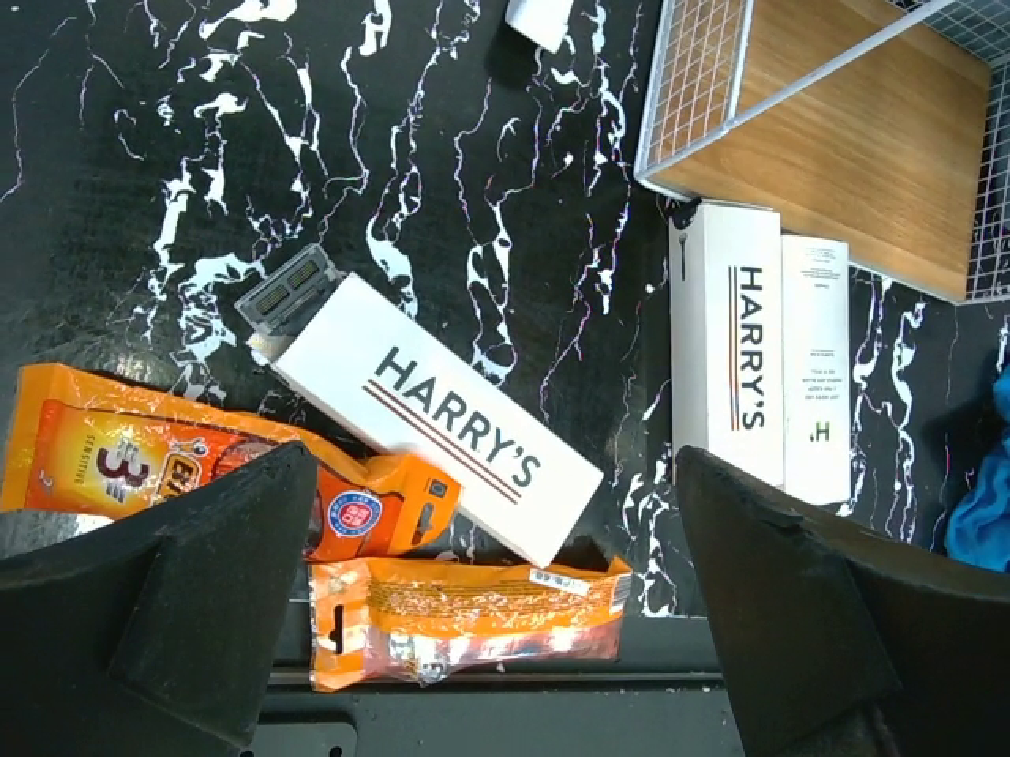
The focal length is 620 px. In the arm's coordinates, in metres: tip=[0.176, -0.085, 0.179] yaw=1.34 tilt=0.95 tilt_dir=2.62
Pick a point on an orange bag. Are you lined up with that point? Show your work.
Orange bag: pixel (100, 445)
Where the gripper would land if lowered straight down: (389, 434)
Gap right in the image ~ -0.113 m
Gap up in the image ~ -0.003 m
Image right, in the arm's axes = (cos(yaw), sin(yaw)) = (cos(1.34), sin(1.34)) = (0.229, 0.973)
Image up, in the arm's axes = (-sin(yaw), cos(yaw)) = (-0.973, 0.229)
Move = gap right * image right + gap up * image up = -0.113 * (0.229, 0.973) + (-0.003) * (-0.973, 0.229) = (-0.023, -0.111) m
Goal = tip + move = (0.176, -0.085) + (-0.023, -0.111) = (0.153, -0.196) m
Distance to move = sqrt((-0.023)**2 + (-0.111)**2) = 0.113 m
Lined up (within 0.02 m)? 0.113 >= 0.02, so no
